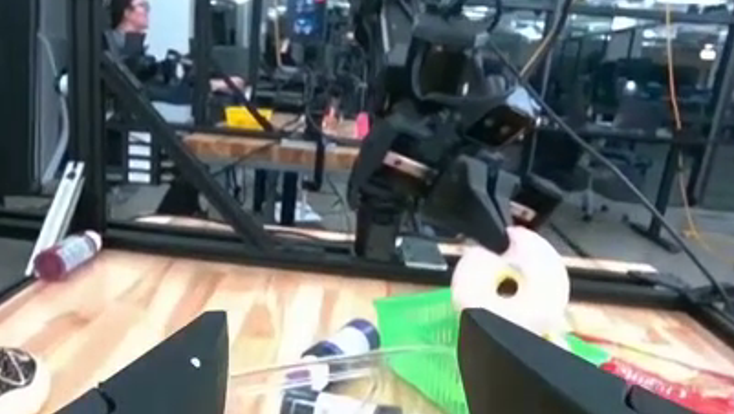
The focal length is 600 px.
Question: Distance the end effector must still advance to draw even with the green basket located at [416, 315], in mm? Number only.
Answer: 340

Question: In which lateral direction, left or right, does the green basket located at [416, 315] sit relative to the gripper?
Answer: right

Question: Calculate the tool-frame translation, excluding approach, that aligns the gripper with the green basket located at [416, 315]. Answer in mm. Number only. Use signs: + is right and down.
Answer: [83, 174]

